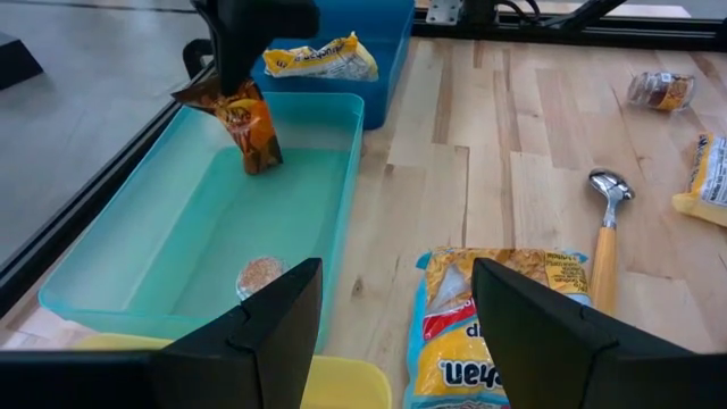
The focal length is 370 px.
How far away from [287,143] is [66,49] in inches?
129.00

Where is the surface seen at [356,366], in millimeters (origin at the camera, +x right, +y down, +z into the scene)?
(-6, 87, 202)

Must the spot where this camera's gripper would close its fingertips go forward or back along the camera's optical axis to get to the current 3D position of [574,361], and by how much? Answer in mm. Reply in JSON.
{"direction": "back", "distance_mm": 47}

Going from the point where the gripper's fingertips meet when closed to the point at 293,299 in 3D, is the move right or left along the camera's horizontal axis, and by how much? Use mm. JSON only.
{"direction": "left", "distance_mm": 25}

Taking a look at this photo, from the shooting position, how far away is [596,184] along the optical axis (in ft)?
1.172

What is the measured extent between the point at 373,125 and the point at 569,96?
26.5 cm

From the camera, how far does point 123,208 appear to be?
0.297 metres

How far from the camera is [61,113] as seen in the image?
2.119 meters

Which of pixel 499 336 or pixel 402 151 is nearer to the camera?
pixel 499 336

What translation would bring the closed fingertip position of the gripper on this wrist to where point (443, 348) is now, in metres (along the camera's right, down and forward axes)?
(0.036, 0.065, 0.112)

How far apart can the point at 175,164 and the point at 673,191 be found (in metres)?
0.492

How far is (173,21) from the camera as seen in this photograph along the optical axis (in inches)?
116.46

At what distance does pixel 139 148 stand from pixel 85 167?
1779 millimetres

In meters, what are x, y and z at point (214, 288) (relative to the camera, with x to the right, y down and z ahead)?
(-0.128, 0.067, 0.306)

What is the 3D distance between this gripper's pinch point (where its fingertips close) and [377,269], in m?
0.206

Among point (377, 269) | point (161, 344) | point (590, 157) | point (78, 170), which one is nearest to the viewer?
point (161, 344)

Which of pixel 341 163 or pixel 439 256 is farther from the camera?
pixel 341 163

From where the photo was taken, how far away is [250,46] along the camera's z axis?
0.316 metres

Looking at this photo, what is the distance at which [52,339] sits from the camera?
0.922 ft

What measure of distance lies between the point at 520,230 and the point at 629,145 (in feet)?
0.629

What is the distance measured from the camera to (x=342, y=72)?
1.339 feet

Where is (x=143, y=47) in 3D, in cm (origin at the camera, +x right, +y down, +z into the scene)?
(-163.0, -117.5, 266.0)

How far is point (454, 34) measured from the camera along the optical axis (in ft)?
1.978

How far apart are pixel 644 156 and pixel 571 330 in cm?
43.1

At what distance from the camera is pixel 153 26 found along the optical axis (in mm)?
2886

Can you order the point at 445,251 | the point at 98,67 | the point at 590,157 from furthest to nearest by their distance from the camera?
the point at 98,67 > the point at 590,157 > the point at 445,251

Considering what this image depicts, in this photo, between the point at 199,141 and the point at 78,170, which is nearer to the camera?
the point at 199,141
